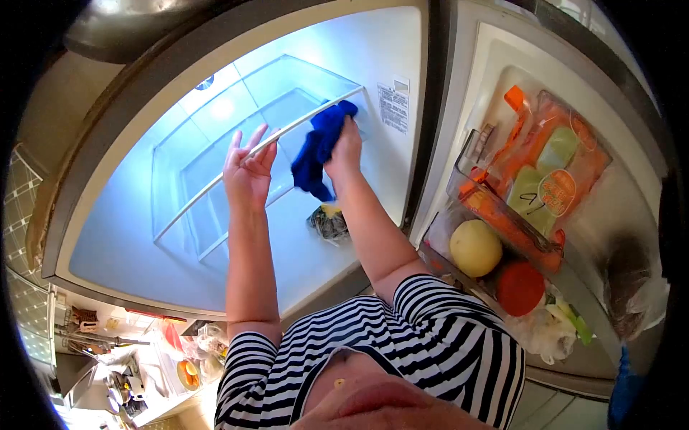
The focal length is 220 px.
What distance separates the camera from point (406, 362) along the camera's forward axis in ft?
0.593

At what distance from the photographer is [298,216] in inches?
29.76

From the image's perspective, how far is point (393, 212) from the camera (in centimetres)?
61.8

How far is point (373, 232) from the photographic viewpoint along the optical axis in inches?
15.33

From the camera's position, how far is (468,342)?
6.30 inches

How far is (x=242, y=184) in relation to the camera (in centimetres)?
29.5

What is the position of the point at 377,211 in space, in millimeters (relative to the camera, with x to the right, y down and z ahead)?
(65, -28, 385)

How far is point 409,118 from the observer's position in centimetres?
30.0

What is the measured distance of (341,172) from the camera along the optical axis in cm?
36.7

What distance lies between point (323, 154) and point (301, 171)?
6.7 centimetres

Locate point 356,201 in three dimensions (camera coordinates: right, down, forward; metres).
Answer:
(0.026, -0.045, 0.377)

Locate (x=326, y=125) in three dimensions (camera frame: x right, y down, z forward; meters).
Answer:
(-0.024, -0.170, 0.336)

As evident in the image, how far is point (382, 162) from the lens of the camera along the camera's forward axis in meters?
0.483

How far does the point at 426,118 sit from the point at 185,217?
1.843ft

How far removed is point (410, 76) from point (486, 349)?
1.065 ft

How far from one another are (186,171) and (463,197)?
698mm

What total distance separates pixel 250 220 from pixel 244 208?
0.022 m

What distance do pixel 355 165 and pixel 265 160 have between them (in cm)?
15.0
